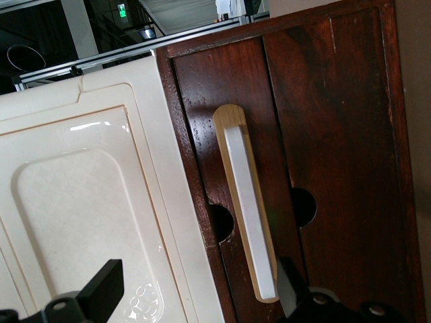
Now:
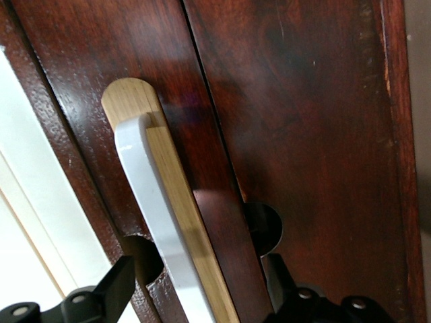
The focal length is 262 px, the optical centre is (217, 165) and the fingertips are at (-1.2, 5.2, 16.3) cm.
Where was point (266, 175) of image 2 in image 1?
[308, 170]
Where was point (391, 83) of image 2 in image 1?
[393, 117]
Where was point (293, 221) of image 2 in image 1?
[324, 204]
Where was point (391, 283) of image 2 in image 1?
[394, 260]
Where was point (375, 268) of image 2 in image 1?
[382, 246]
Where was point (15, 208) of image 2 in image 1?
[147, 179]
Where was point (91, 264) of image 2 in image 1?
[184, 217]
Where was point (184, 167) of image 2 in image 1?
[255, 161]
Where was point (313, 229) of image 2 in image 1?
[337, 212]
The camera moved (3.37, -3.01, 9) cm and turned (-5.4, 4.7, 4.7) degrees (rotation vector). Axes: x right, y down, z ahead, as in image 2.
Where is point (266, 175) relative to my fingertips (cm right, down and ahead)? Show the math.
Same point in image 1: (308, 170)
Lens distortion: small
Without the rotation = (308, 170) rotated by (5.4, -4.7, -4.7) degrees = (284, 139)
Shift in y = 139 - 175 = -36 px
Pixels from centre = 139 - 165 = -26 px
Depth = (focal length · move down - pixels from centre · move ahead) / shift = (262 · (-3.01) - (-26) · 9) / (-36) = (-788.62 - (-234)) / (-36) = -554.62 / (-36) = 15.4 cm
Right of the camera = (x - centre x) · depth / focal length = (266 - 217) · 15.4 / 262 = 2.9 cm
Down from the camera = (y - centre y) · depth / focal length = (175 - 165) · 15.4 / 262 = 0.6 cm
From the fingertips = (right, down, depth) - fingertips = (2.9, 0.6, 15.4) - (-1.2, 5.2, 16.3) = (4.1, -4.6, -0.9) cm
Between the fingers? no
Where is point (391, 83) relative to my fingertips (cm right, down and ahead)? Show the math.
Same point in image 1: (393, 117)
Lens distortion: small
Without the rotation = (393, 117) rotated by (5.4, -4.7, -4.7) degrees = (362, 81)
Shift in x = 362 - 391 = -29 px
Pixels from centre = 362 - 217 = 145 px
Depth = (focal length · move right - pixels from centre · move ahead) / shift = (262 · 3.37 - 145 · 9) / (-29) = (882.94 - 1305) / (-29) = -422.06 / (-29) = 14.6 cm
Right of the camera = (x - centre x) · depth / focal length = (391 - 217) · 14.6 / 262 = 9.7 cm
Down from the camera = (y - centre y) · depth / focal length = (83 - 165) · 14.6 / 262 = -4.6 cm
From the fingertips = (right, down, depth) - fingertips = (9.7, -4.6, 14.6) - (-1.2, 5.2, 16.3) = (10.9, -9.8, -1.7) cm
Between the fingers? no
